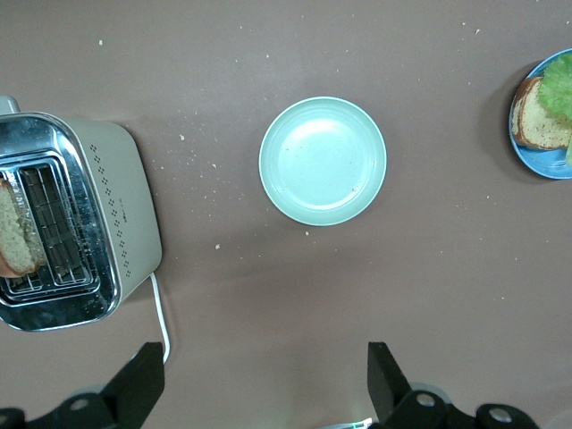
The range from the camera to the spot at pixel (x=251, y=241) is 0.586 meters.
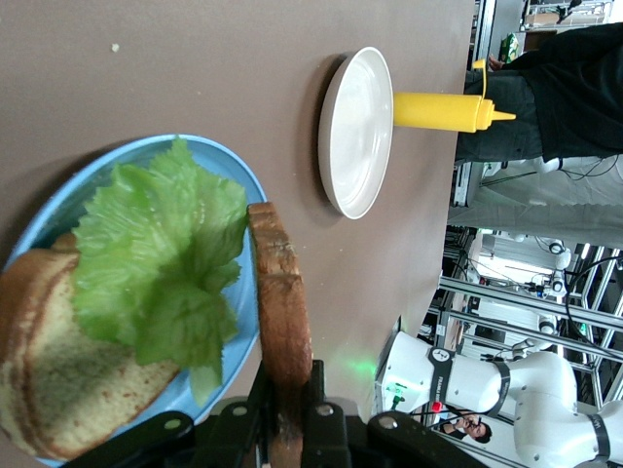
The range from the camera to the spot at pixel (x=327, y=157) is 0.401 meters.
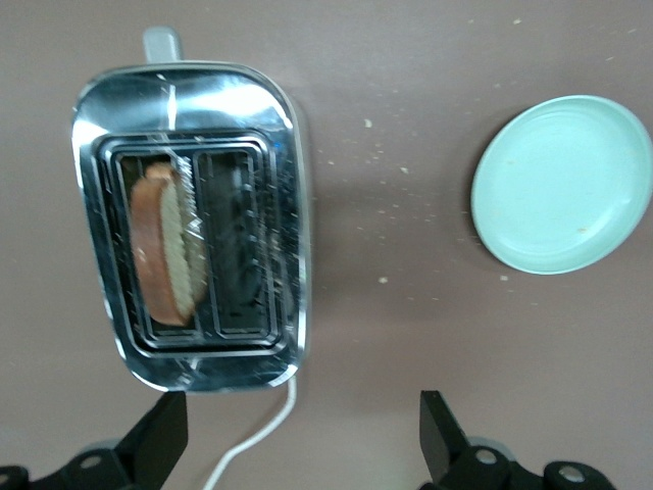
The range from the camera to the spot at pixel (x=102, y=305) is 0.491 meters.
